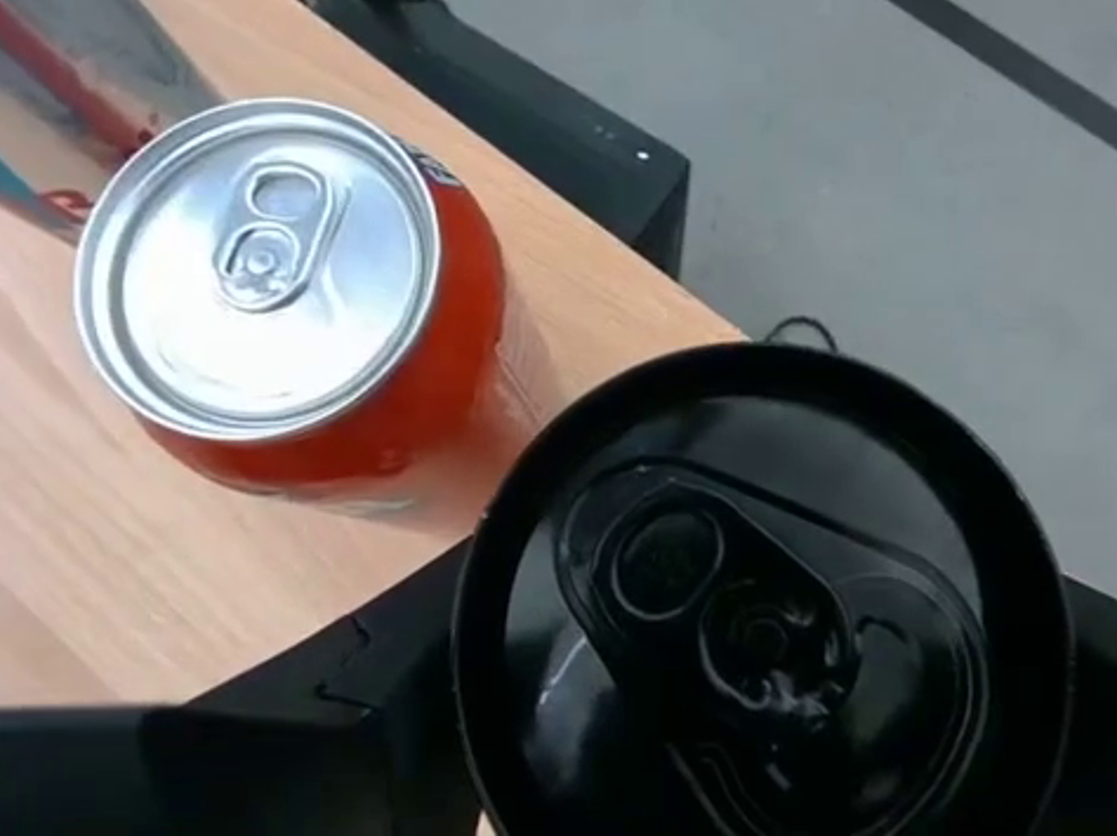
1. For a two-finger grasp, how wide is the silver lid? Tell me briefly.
The estimated width of the silver lid is 0.055 m.
